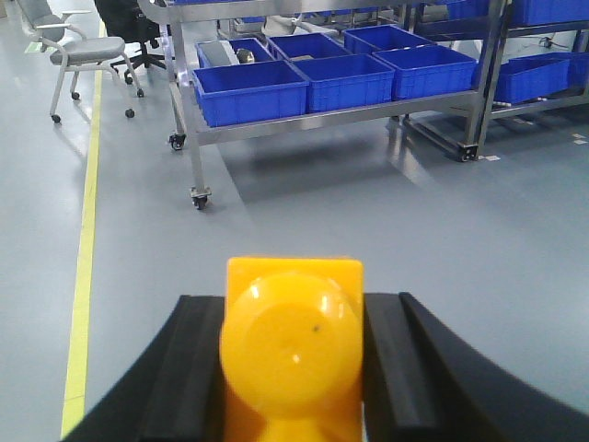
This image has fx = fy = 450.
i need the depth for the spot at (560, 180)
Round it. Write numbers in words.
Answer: two hundred twenty-eight centimetres
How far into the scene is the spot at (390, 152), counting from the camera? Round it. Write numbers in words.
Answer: two hundred fifty-nine centimetres
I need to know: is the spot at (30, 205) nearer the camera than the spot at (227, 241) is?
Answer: no
